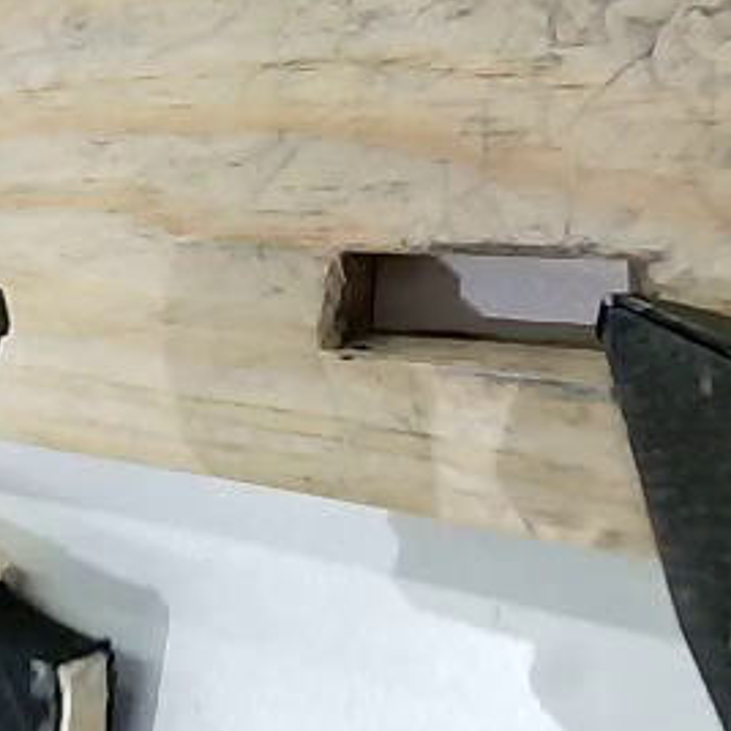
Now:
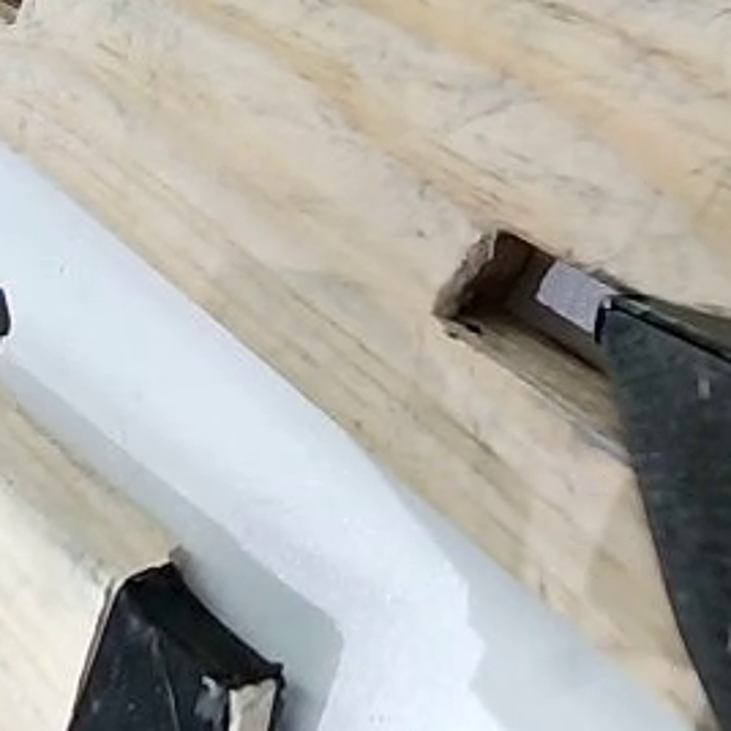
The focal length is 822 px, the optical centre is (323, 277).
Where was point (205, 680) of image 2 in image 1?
[34, 663]
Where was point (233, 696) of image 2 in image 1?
[61, 671]
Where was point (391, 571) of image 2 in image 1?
[195, 542]
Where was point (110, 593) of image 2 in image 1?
out of view
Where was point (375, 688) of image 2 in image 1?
[192, 647]
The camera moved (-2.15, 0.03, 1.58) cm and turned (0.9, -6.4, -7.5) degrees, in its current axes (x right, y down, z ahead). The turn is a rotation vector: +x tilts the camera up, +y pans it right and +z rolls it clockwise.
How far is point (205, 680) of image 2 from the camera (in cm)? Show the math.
Match in image 1: (34, 663)
Lens distortion: small
Corrected for the turn = (34, 663) rotated by (-0.9, 6.4, 7.5) degrees = (85, 631)
Parallax in x = 85 - 205 = -120 px
Pixels from centre = 85 - 323 = -238 px
Depth = (focal length · move right - pixels from centre · move ahead) / parallax = (822 · (-2.15) - (-238) · 1.58) / (-120) = (-1767.3 - (-376.04)) / (-120) = -1391.26 / (-120) = 11.6 cm
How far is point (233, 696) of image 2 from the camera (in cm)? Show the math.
Match in image 1: (61, 671)
Lens distortion: small
Corrected for the turn = (61, 671) rotated by (-0.9, 6.4, 7.5) degrees = (109, 643)
Parallax in x = 109 - 233 = -124 px
Pixels from centre = 109 - 323 = -214 px
Depth = (focal length · move right - pixels from centre · move ahead) / parallax = (822 · (-2.15) - (-214) · 1.58) / (-124) = (-1767.3 - (-338.12)) / (-124) = -1429.18 / (-124) = 11.5 cm
